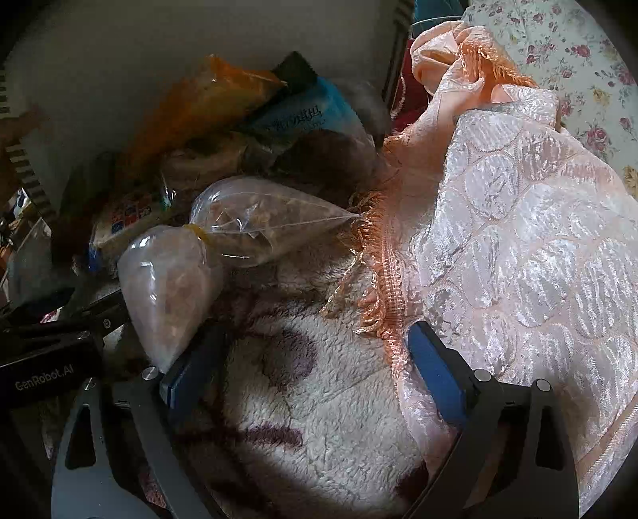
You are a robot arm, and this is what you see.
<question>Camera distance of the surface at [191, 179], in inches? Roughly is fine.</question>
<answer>5 in</answer>
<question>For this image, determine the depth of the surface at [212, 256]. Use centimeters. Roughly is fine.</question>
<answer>9 cm</answer>
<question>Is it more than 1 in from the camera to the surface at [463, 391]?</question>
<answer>yes</answer>
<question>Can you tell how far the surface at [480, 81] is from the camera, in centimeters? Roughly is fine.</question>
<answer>17 cm</answer>
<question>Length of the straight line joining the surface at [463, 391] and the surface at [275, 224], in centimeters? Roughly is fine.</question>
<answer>10 cm</answer>
